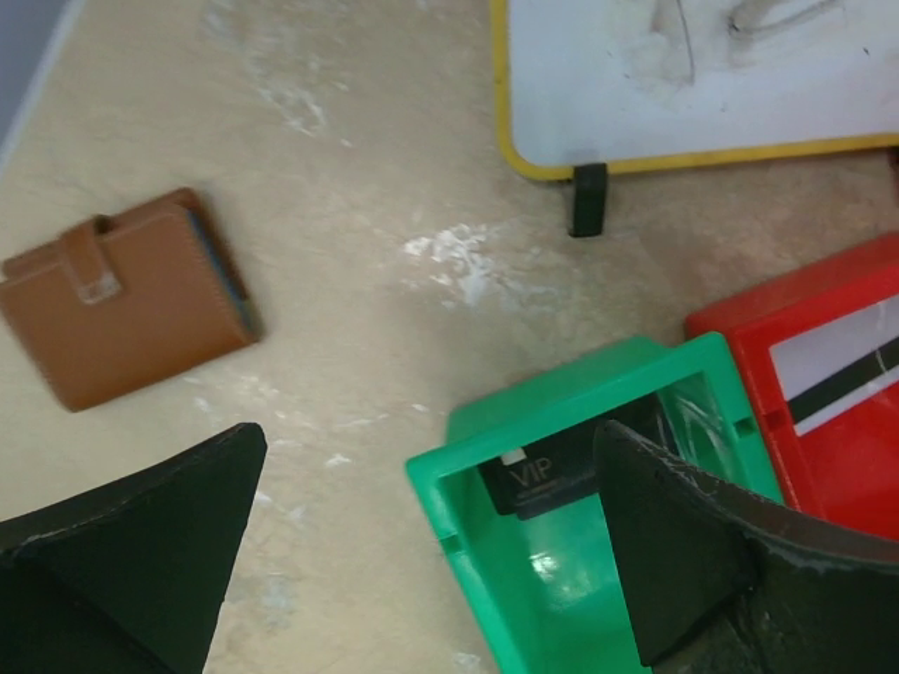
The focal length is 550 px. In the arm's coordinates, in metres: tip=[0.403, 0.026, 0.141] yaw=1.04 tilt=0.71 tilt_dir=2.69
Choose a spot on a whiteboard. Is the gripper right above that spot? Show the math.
Whiteboard: at (615, 80)
Where the gripper would land: (452, 361)
Offset right in the image ~ 0.062 m
Offset up in the image ~ 0.113 m
Image right, in the arm's axes = (cos(yaw), sin(yaw)) = (cos(1.04), sin(1.04)) = (0.506, 0.862)
Image up, in the arm's axes = (-sin(yaw), cos(yaw)) = (-0.862, 0.506)
Move = offset right * image right + offset up * image up = 0.062 * (0.506, 0.862) + 0.113 * (-0.862, 0.506) = (-0.066, 0.111) m
Goal = tip + move = (0.403, 0.026) + (-0.066, 0.111) = (0.337, 0.137) m
Distance to move = sqrt((-0.066)**2 + 0.111**2) = 0.129 m
Lined up (within 0.02 m)? 0.129 >= 0.02, so no
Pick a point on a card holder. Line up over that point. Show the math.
Card holder: at (135, 298)
Where the gripper would land: (452, 361)
Offset right in the image ~ -0.144 m
Offset up in the image ~ 0.030 m
Image right, in the arm's axes = (cos(yaw), sin(yaw)) = (cos(1.04), sin(1.04)) = (0.506, 0.862)
Image up, in the arm's axes = (-sin(yaw), cos(yaw)) = (-0.862, 0.506)
Move = offset right * image right + offset up * image up = -0.144 * (0.506, 0.862) + 0.030 * (-0.862, 0.506) = (-0.099, -0.109) m
Goal = tip + move = (0.403, 0.026) + (-0.099, -0.109) = (0.304, -0.083) m
Distance to move = sqrt((-0.099)**2 + (-0.109)**2) = 0.147 m
Lined up already (within 0.02 m)? 0.147 >= 0.02, so no
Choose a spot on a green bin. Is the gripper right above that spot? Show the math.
Green bin: at (538, 576)
Where the gripper would land: (452, 361)
Offset right in the image ~ 0.045 m
Offset up in the image ~ -0.115 m
Image right, in the arm's axes = (cos(yaw), sin(yaw)) = (cos(1.04), sin(1.04)) = (0.506, 0.862)
Image up, in the arm's axes = (-sin(yaw), cos(yaw)) = (-0.862, 0.506)
Move = offset right * image right + offset up * image up = 0.045 * (0.506, 0.862) + (-0.115) * (-0.862, 0.506) = (0.122, -0.019) m
Goal = tip + move = (0.403, 0.026) + (0.122, -0.019) = (0.525, 0.007) m
Distance to move = sqrt(0.122**2 + (-0.019)**2) = 0.123 m
Lined up (within 0.02 m)? 0.123 >= 0.02, so no
